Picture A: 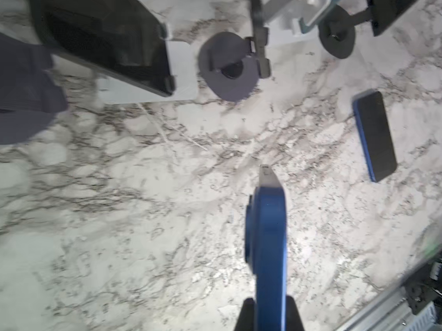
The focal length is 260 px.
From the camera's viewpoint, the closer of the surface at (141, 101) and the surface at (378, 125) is the surface at (141, 101).
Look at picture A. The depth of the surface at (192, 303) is 341 millimeters.
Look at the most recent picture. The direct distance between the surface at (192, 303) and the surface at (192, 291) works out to 14 millimeters.
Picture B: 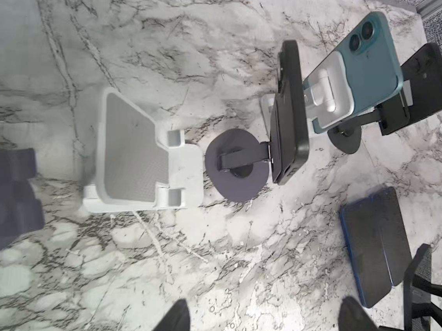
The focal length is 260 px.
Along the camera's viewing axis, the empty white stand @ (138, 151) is 194 millimeters out.
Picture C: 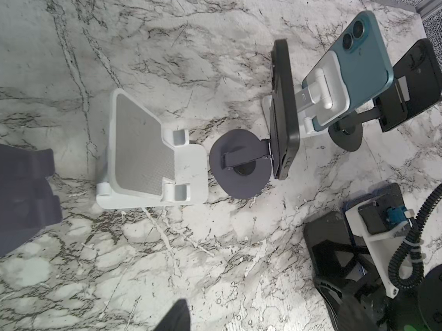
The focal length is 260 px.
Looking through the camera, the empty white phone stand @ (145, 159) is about 209 millimeters away.
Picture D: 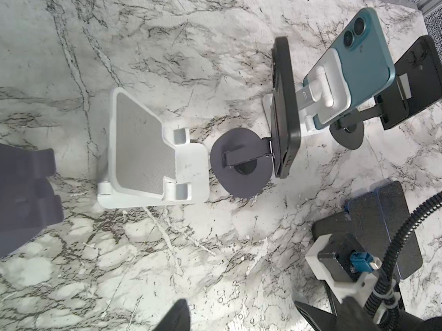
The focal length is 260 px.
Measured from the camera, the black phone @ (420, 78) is 277 millimeters away.
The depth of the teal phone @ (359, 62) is 234 millimeters.
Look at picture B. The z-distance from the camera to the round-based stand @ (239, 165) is 286 millimeters.
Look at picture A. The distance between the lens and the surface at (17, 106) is 234 millimeters.
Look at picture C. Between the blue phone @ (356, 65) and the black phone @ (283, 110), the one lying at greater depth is the blue phone.
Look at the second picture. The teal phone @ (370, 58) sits 217 millimeters from the camera.
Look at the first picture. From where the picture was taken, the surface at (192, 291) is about 341 millimeters away.
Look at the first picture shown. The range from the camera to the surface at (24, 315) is 292 millimeters.
